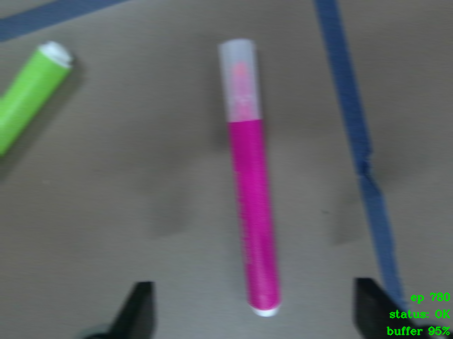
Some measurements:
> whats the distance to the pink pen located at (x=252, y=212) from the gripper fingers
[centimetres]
3.8 centimeters
